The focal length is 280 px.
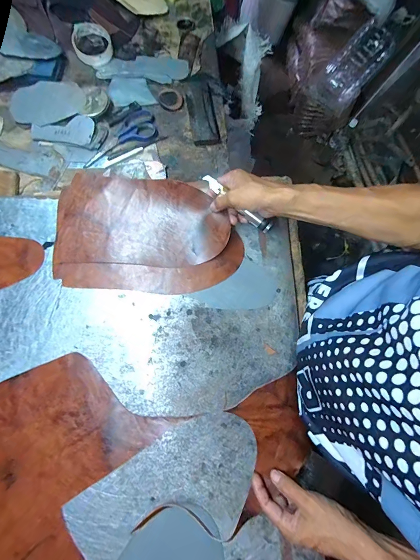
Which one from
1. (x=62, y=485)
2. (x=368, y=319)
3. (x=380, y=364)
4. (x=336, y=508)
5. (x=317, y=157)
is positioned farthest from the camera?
(x=317, y=157)

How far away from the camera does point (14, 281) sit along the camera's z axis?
19.98 inches

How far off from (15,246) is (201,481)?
51.2 centimetres

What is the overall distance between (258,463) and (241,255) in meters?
0.324

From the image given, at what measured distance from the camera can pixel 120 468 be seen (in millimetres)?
446

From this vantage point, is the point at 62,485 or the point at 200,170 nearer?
the point at 62,485

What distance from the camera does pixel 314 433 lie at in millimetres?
396

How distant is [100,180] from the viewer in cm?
53.8

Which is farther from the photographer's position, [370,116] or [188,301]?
[370,116]

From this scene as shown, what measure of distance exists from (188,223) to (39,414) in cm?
39.7

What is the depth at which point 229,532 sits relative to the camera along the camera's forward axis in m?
0.427

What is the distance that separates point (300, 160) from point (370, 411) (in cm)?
170.5

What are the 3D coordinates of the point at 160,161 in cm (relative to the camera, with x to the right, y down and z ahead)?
(-10.2, -24.6, 58.1)

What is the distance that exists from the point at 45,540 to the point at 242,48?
1259mm

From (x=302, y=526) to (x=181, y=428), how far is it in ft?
0.654

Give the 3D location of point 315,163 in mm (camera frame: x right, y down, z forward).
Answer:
(638, -706, 1697)

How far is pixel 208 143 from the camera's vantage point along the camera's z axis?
1.935 ft

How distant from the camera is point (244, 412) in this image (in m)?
0.413

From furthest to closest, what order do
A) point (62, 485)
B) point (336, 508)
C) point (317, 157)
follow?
point (317, 157)
point (62, 485)
point (336, 508)

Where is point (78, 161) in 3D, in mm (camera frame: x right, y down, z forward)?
(-272, -246, 584)

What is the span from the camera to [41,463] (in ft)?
1.447

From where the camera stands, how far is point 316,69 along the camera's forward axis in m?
1.480

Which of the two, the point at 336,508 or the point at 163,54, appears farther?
the point at 163,54
